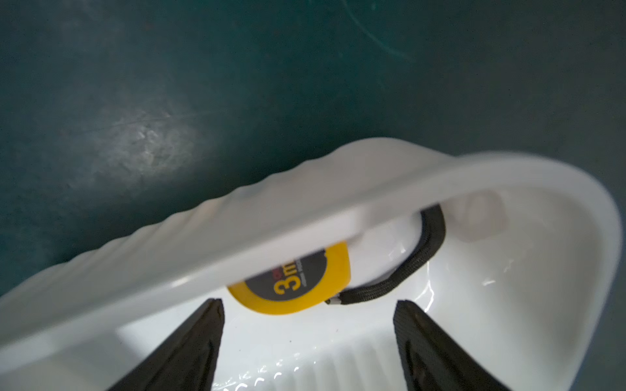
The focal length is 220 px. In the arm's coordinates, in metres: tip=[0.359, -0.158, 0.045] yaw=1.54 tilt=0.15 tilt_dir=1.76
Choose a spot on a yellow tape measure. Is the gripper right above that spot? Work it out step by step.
Yellow tape measure: pixel (290, 288)
Going straight down, the gripper lands at: (307, 299)
Error right in the picture ≈ -0.007 m
Error up in the picture ≈ 0.009 m
Picture right, in the arm's axes = (cos(yaw), sin(yaw)) = (cos(1.54), sin(1.54)) = (0.031, 1.000)
Picture up, in the arm's axes = (-sin(yaw), cos(yaw)) = (-1.000, 0.031)
Move = error right * picture right + error up * picture up = -0.007 * (0.031, 1.000) + 0.009 * (-1.000, 0.031) = (-0.009, -0.007) m
Goal = tip + move = (0.359, -0.158) + (-0.009, -0.007) = (0.350, -0.165) m
Length of the move = sqrt((-0.009)^2 + (-0.007)^2) = 0.011 m
Lined up (within 0.02 m)? 0.011 < 0.02, so yes
